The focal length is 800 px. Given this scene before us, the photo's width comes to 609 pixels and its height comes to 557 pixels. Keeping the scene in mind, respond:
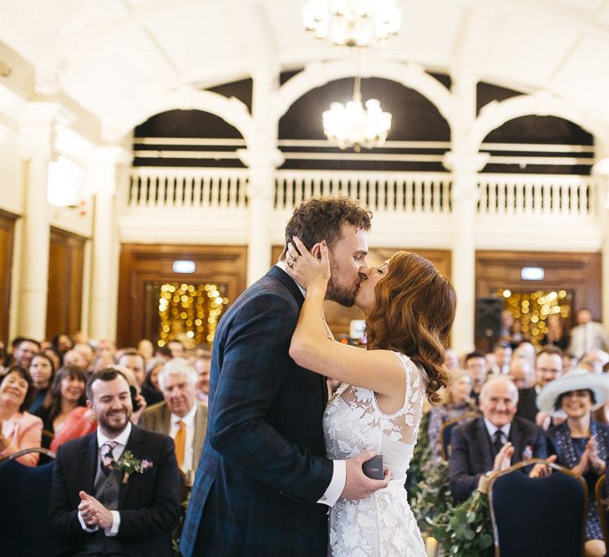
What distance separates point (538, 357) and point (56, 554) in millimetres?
4337

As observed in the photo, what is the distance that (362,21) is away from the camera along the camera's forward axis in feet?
29.1

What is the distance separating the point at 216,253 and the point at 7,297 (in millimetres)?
3950

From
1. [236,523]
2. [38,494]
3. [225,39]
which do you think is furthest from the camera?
[225,39]

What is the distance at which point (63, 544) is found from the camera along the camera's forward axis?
128 inches

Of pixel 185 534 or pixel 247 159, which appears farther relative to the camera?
pixel 247 159

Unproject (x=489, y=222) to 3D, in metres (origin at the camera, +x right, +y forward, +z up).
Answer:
(2.86, 12.48, 0.87)

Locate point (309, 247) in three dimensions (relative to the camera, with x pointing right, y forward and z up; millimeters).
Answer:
(13, 2094, 80)

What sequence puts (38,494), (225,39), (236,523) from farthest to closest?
(225,39), (38,494), (236,523)

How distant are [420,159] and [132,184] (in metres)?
4.64

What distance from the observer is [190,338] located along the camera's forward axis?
44.0 feet

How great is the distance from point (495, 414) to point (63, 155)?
8.21 m

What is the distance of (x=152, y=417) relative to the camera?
4.56 meters

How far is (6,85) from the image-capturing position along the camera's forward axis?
905 centimetres

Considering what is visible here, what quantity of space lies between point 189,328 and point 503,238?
535 centimetres

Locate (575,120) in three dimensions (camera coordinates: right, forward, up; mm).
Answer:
(4163, 12367, 2428)

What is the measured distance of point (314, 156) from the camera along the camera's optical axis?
12898 millimetres

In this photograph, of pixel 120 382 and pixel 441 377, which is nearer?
pixel 441 377

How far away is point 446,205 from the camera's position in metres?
12.5

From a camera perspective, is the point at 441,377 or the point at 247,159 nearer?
the point at 441,377

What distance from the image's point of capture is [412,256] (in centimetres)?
225

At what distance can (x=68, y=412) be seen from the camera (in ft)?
17.0

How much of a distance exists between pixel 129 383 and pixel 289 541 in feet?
7.61
